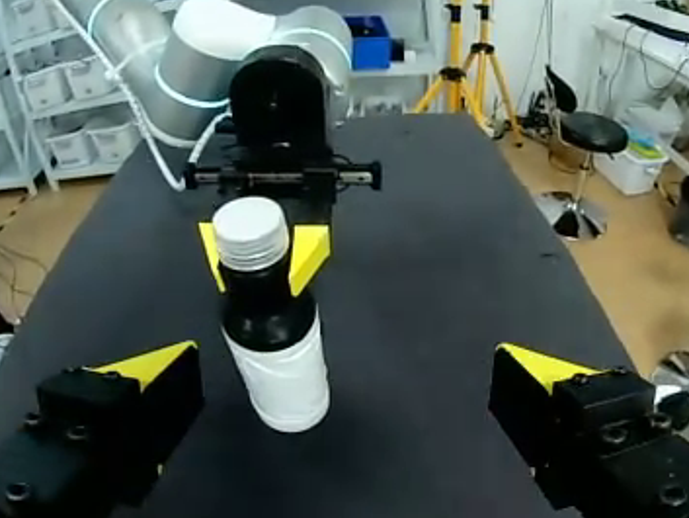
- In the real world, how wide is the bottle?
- 5.8 centimetres.
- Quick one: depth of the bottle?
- 22.5 centimetres.
